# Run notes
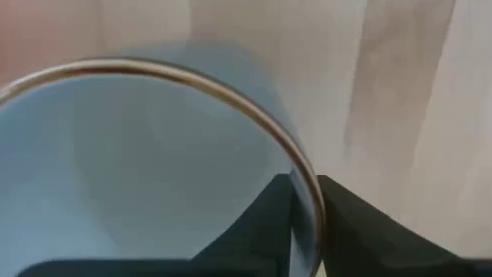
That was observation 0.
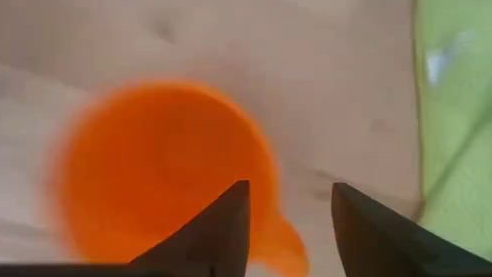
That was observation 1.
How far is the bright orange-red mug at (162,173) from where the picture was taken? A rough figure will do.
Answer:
18 cm
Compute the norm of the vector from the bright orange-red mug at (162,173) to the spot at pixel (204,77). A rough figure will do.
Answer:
6 cm
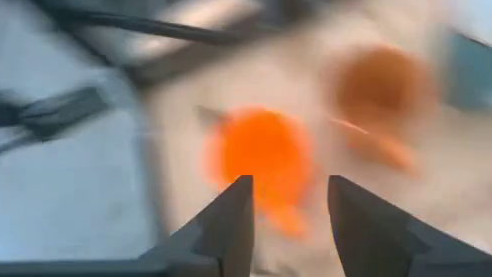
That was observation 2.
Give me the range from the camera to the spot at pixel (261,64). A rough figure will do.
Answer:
64 cm
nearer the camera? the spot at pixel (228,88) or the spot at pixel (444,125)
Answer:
the spot at pixel (444,125)
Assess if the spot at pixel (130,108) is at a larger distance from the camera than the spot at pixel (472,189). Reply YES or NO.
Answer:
YES
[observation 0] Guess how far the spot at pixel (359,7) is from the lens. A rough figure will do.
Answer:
17 cm
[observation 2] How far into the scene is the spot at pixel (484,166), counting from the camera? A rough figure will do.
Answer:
30 cm
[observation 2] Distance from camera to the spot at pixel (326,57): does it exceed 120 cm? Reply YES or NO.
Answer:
NO
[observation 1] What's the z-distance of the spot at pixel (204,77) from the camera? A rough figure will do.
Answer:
20 cm
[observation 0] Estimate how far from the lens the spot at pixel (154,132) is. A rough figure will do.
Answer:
16 cm
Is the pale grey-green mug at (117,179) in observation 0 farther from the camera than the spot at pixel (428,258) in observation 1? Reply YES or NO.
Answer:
YES
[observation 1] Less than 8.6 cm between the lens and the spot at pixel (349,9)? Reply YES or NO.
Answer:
NO
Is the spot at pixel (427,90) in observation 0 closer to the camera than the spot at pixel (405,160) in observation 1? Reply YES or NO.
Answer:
YES
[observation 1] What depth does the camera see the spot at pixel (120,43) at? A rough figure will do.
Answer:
20 cm
